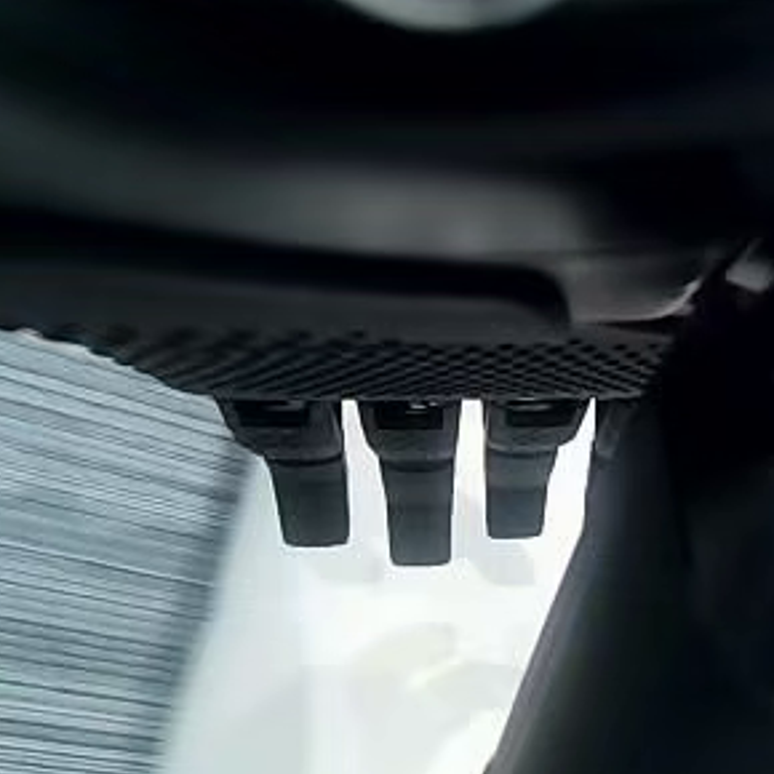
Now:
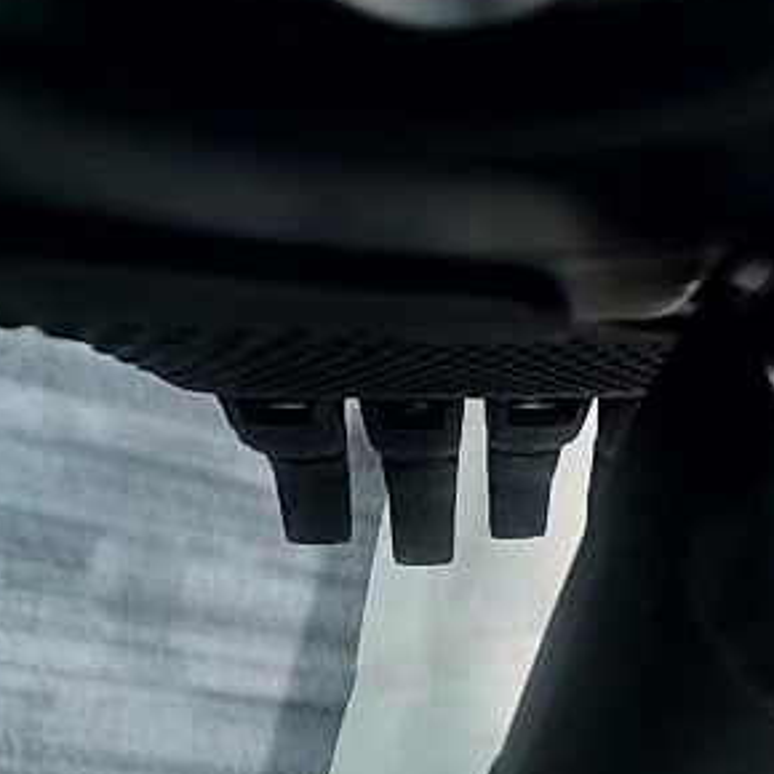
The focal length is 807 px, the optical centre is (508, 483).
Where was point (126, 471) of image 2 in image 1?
out of view
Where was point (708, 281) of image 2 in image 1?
on the gripper
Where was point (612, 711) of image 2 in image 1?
on the gripper
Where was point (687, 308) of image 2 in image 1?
on the gripper
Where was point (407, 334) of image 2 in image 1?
on the gripper
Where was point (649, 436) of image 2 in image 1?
on the gripper
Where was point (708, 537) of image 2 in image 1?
on the gripper
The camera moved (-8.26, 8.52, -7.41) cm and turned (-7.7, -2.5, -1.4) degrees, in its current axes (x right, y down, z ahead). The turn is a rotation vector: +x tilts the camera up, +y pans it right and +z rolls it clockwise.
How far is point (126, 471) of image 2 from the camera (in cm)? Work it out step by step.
Match in image 1: out of view, so can't triangulate
Depth ≈ 58.2 cm
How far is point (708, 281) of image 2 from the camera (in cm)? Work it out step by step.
Match in image 1: it moves with the camera, so can't triangulate
Depth ≈ 6.6 cm
